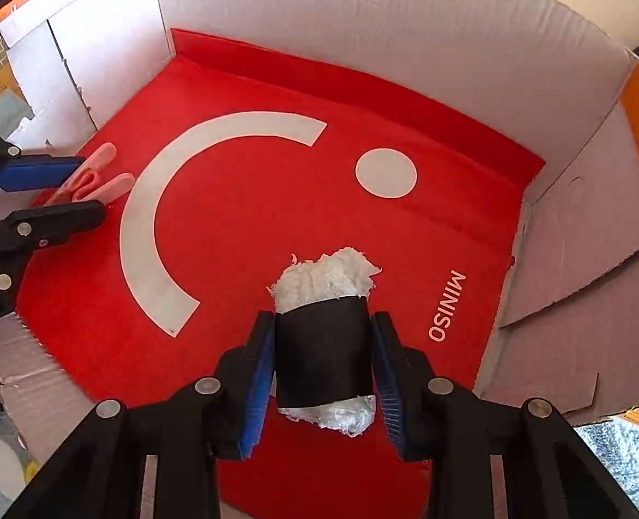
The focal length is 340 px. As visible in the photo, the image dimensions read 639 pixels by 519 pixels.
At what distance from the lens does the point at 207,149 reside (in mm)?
165

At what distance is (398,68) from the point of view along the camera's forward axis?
14.9 cm

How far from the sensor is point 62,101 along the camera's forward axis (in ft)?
0.440

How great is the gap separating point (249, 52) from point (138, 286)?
0.490ft

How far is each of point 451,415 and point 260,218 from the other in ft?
0.381

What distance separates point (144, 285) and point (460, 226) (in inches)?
5.84

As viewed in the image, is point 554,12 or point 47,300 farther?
point 47,300

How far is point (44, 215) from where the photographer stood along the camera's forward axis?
0.104 m

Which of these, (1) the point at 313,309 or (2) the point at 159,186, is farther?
(2) the point at 159,186

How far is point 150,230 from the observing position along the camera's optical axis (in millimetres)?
144

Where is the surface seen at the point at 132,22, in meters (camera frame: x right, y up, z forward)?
(-0.116, 0.143, 0.144)

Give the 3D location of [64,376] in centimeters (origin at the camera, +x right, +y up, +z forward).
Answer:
(-11.3, -5.5, 11.2)

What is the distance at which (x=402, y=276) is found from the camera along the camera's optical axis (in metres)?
0.141

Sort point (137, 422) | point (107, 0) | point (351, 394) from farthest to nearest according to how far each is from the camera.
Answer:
point (107, 0) → point (351, 394) → point (137, 422)

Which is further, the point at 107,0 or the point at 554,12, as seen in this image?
the point at 107,0

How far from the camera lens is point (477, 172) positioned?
0.163m

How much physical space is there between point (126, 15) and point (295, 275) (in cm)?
18.7

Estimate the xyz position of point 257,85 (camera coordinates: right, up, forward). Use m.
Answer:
(-0.039, 0.107, 0.185)

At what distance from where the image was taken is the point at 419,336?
13.0cm

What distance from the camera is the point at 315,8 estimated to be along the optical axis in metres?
0.139

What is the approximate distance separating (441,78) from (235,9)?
0.127 m

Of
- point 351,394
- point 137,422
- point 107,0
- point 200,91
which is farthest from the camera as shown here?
point 200,91

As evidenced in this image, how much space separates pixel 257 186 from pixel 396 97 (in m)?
0.088
